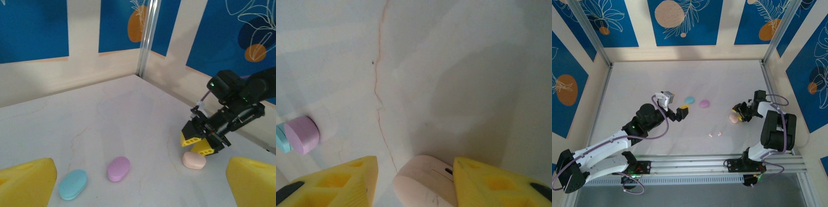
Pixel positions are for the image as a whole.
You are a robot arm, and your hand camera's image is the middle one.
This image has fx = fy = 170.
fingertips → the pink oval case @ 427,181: 1.1 cm
